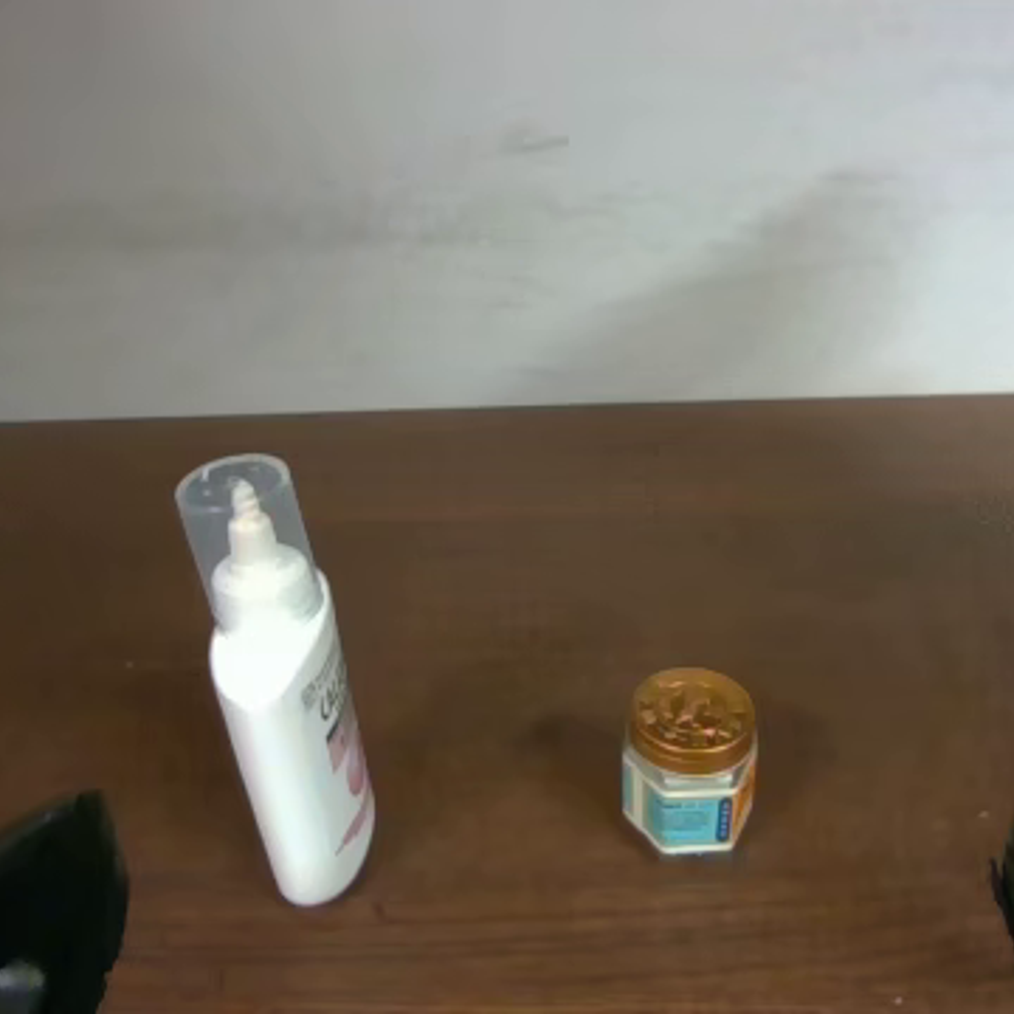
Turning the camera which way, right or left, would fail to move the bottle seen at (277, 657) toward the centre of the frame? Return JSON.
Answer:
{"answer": "right"}
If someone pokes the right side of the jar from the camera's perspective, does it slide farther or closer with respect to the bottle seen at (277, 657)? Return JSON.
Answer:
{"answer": "closer"}
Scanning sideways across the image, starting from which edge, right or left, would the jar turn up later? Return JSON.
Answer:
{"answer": "left"}
